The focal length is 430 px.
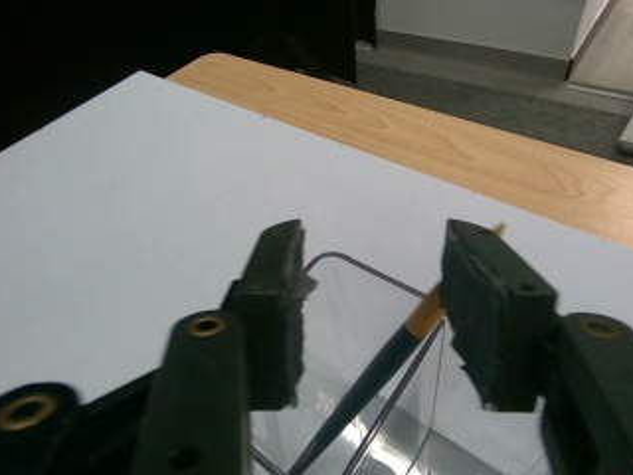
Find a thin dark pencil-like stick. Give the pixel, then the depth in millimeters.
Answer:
(370, 373), 135 millimeters

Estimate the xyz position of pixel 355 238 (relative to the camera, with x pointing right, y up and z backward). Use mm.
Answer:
(25, -1, -278)

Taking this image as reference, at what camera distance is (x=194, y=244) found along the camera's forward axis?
29.7cm

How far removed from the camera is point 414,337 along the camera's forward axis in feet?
0.400

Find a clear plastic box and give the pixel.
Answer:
[351, 266]

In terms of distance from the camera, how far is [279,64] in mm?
1451

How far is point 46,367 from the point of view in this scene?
250 millimetres

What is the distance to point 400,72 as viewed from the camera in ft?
5.517

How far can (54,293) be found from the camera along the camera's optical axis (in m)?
0.286

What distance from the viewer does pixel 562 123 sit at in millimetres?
1347

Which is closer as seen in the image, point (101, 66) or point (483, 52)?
point (101, 66)

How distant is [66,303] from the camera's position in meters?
0.279

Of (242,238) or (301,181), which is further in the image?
(301,181)

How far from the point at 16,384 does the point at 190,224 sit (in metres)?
0.137

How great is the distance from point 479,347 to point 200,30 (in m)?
1.312

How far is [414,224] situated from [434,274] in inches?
1.61

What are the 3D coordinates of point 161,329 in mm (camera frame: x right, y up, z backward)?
(-90, -54, -255)

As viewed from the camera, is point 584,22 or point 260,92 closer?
point 260,92

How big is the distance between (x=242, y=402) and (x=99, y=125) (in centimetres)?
43.4
